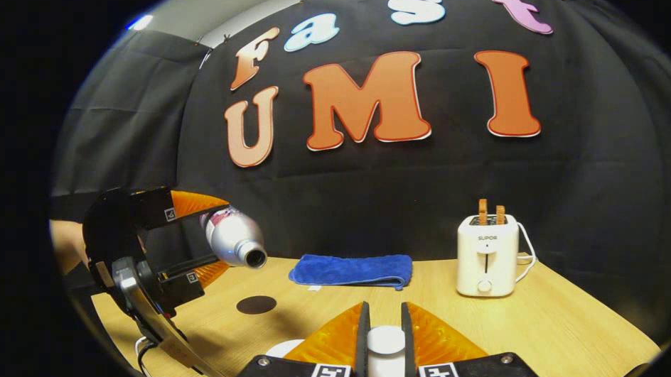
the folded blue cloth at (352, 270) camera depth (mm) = 587
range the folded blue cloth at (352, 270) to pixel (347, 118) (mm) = 495
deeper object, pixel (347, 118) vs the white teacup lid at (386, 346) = pixel (347, 118)
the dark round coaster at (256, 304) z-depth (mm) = 450
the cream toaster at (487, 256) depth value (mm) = 317
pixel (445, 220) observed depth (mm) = 558
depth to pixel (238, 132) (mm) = 843
